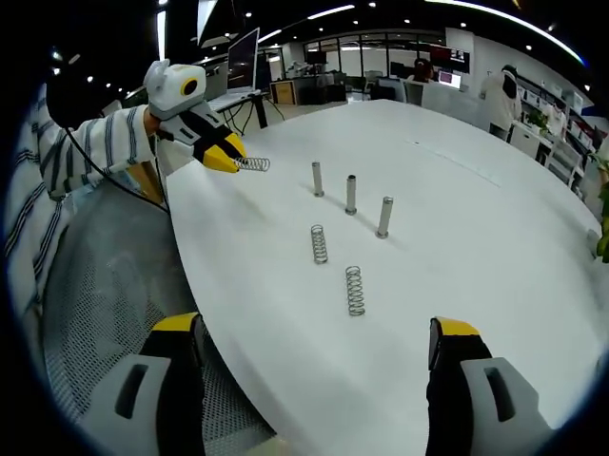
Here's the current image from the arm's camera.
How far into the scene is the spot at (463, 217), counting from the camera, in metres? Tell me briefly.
The range from the camera to the spot at (463, 217) is 0.258 metres.
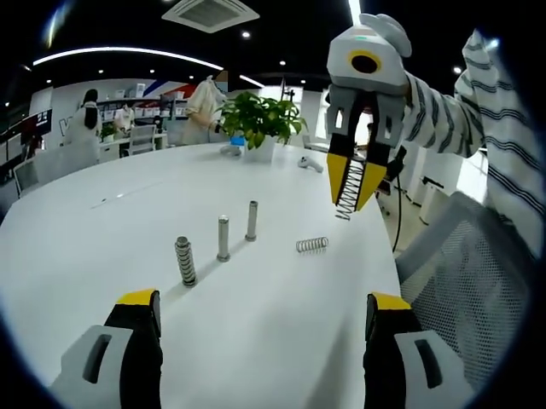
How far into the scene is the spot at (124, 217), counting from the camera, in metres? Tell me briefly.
The range from the camera to the spot at (124, 217) is 0.258 metres.
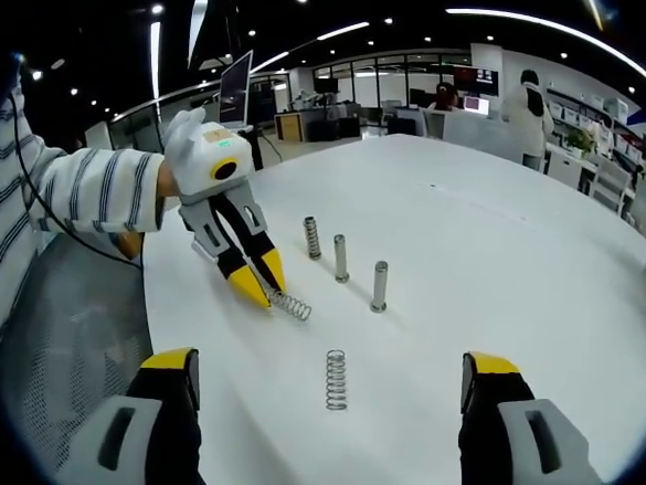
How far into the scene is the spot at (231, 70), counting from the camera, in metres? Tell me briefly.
The range from the camera to the spot at (231, 70) is 0.601 metres.
